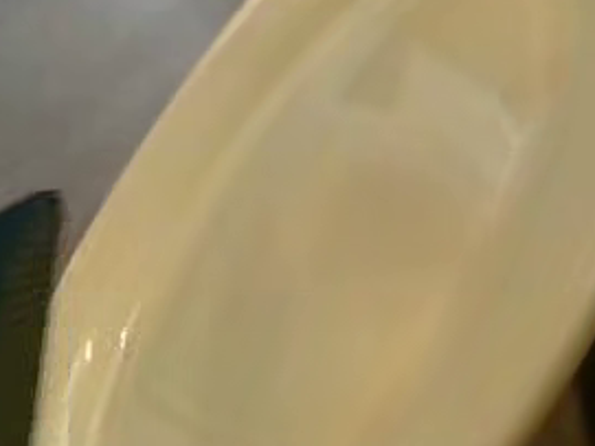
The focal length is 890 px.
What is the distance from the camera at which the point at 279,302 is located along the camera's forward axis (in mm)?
179

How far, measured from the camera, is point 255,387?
0.17 metres

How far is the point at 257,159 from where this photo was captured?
0.21 m

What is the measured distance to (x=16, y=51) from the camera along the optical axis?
37.3 centimetres

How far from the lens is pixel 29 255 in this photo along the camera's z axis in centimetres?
9.4

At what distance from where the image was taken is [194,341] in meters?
0.19

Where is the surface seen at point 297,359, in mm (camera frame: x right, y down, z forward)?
(0, 24, 165)

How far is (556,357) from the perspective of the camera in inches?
2.94

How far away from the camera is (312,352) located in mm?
163

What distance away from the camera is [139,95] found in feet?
0.91

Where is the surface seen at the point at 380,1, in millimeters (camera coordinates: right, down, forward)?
(19, -50, 197)

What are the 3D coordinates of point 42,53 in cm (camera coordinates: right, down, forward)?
(-10.4, -6.9, 34.9)
